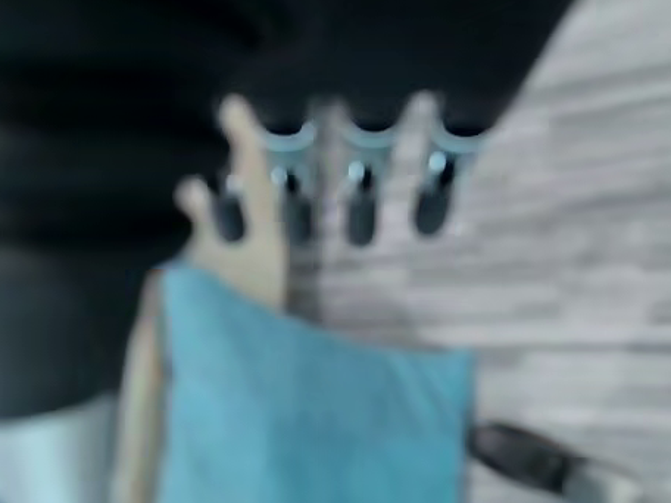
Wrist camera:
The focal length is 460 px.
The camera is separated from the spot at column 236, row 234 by 0.152 meters.
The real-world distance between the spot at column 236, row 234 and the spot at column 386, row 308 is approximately 0.577 meters.
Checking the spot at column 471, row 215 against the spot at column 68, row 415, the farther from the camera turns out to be the spot at column 471, row 215.
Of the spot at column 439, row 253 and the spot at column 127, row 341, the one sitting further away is the spot at column 439, row 253.
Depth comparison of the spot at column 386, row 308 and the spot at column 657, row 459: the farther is the spot at column 386, row 308.
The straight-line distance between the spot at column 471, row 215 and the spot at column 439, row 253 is 0.073 meters.
